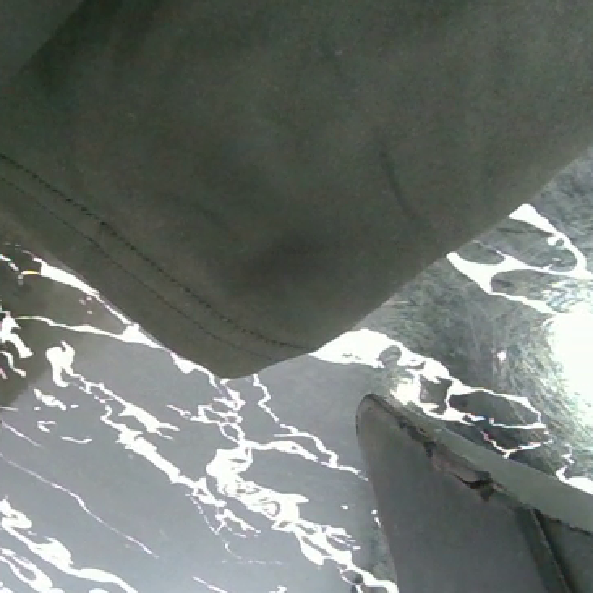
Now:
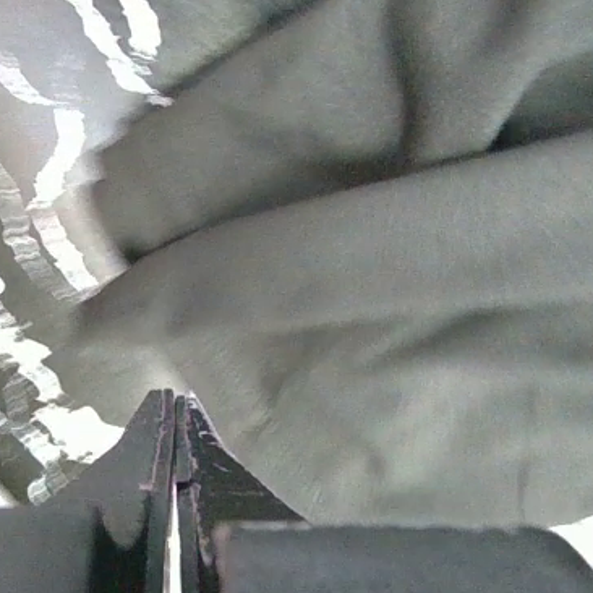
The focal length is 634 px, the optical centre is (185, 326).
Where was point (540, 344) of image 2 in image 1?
out of view
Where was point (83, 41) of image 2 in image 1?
out of view
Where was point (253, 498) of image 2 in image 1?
on the gripper
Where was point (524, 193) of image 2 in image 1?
out of view
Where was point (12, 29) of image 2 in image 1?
out of view
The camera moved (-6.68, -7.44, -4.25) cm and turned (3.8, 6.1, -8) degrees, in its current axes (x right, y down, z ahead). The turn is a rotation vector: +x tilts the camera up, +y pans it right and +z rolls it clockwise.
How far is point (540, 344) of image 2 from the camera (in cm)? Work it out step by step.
Same point in image 1: out of view, so can't triangulate
Estimated depth ≈ 14.3 cm
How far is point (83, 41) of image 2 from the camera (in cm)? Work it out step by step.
Same point in image 1: out of view, so can't triangulate
Estimated depth ≈ 15.5 cm
